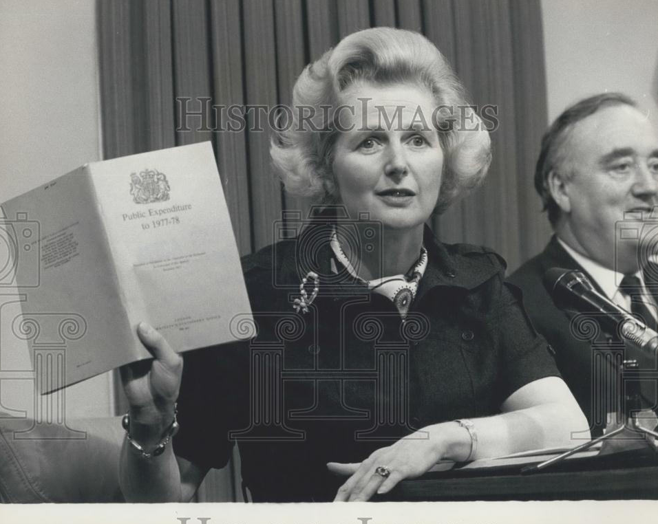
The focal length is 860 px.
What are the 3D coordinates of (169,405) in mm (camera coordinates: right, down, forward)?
(-374, 337, 2010)

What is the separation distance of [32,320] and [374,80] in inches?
41.6

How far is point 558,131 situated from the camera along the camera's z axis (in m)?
2.31

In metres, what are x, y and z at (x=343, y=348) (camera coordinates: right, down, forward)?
(0.04, 0.22, 2.19)

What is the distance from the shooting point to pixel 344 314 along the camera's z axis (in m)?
2.19

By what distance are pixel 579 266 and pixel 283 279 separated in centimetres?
81

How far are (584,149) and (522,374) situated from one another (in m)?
0.64

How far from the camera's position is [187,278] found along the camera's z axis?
2.01 meters

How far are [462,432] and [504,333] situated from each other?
29 centimetres

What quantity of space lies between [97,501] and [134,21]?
1246 millimetres

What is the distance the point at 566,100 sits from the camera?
2.32 metres

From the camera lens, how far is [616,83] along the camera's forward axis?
234 cm

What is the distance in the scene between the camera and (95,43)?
7.37 ft

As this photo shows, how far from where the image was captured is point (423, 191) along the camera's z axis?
2.21 m

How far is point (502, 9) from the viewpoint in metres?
2.36

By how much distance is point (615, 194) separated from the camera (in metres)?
2.33

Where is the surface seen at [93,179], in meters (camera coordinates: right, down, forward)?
(-0.55, -0.19, 1.98)

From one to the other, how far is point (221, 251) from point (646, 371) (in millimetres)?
1187
